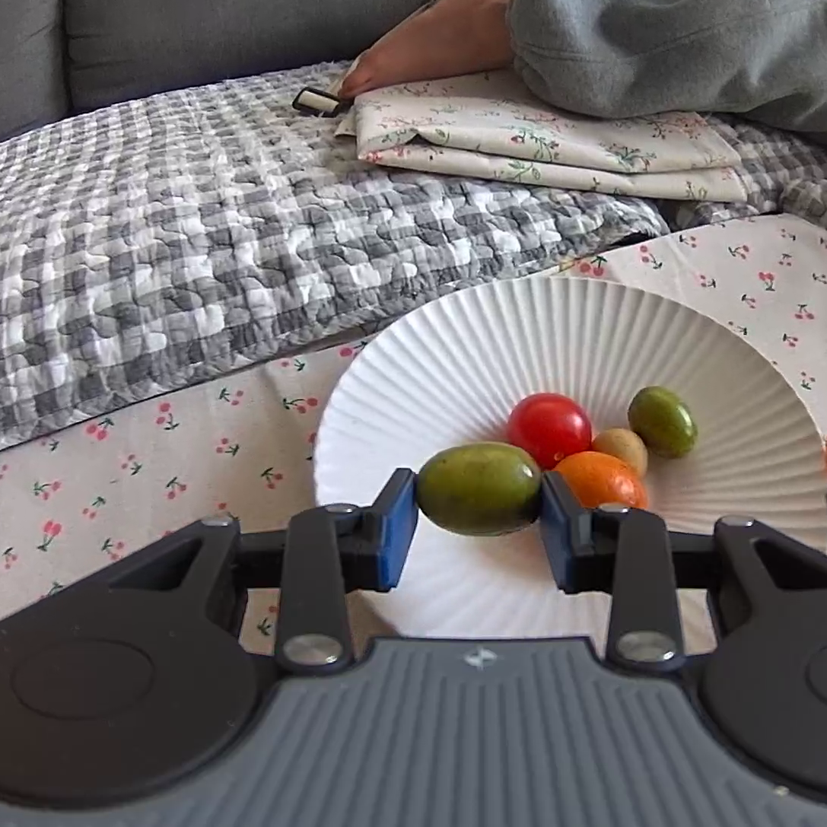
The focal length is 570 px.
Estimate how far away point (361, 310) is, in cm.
31.7
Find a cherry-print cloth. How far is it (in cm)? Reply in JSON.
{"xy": [69, 523], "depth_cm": 21.8}
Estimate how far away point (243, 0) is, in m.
0.582
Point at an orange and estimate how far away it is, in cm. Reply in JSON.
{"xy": [598, 478], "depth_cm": 20.5}
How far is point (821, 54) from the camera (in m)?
0.405
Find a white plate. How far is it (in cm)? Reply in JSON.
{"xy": [441, 378], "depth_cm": 26.5}
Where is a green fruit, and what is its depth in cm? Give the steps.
Pixel: (479, 488)
Edges: (478, 443), (478, 535)
Apparent size = 535 - 443 = 92 px
True size ~ 2.4 cm
Distance = focal length * true size / apparent size = 570 * 2.4 / 92 = 14.9 cm
